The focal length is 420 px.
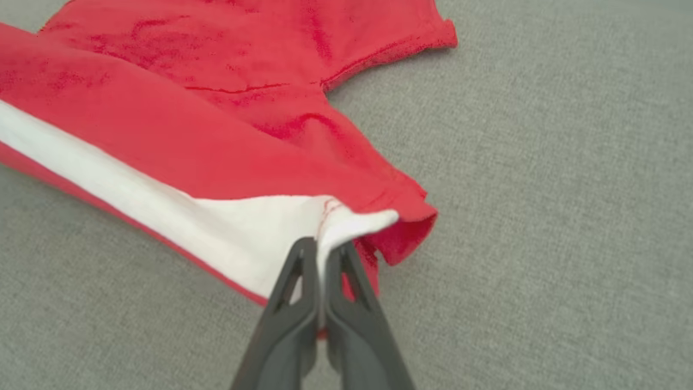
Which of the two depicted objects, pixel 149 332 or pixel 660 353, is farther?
pixel 149 332

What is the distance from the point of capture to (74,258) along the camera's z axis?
0.809ft

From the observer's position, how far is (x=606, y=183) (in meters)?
0.242

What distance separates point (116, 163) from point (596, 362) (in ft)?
0.755

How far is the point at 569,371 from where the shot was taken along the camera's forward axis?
0.645 feet

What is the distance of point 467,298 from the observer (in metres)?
0.215

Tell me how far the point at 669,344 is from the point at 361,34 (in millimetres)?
243

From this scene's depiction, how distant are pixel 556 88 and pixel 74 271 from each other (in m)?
0.322

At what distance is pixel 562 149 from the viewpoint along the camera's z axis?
255 millimetres

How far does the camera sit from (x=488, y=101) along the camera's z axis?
0.904ft

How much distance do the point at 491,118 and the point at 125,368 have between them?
0.842ft

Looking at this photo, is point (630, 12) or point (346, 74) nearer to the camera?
point (346, 74)

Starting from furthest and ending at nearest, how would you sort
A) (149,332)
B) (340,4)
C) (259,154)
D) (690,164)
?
(340,4) → (690,164) → (149,332) → (259,154)

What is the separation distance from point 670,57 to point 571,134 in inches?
3.94

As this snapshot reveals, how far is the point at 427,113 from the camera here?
27.3cm

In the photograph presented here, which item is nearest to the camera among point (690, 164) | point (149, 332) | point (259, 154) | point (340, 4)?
point (259, 154)

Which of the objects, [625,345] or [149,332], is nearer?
[625,345]

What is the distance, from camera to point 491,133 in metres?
0.262

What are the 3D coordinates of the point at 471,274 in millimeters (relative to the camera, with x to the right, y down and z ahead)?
(63, 41, 220)

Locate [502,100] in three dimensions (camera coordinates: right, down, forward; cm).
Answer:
(9.7, -5.9, 27.6)

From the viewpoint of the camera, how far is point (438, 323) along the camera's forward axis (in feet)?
0.690

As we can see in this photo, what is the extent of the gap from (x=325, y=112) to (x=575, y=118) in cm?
15.0

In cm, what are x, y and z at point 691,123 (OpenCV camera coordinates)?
(19.9, -4.1, 26.0)
